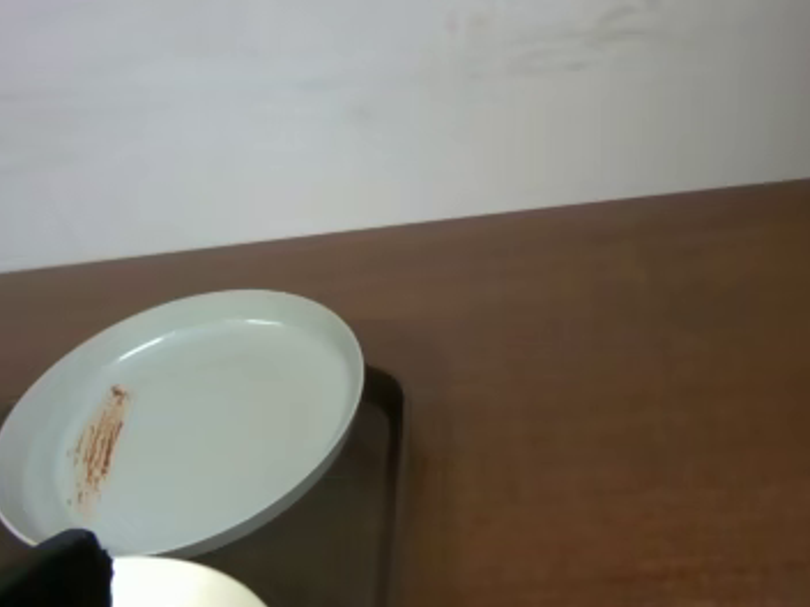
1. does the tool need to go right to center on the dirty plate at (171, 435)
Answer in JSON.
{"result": false}
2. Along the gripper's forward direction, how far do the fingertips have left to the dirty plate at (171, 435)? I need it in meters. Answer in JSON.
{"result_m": 0.264}
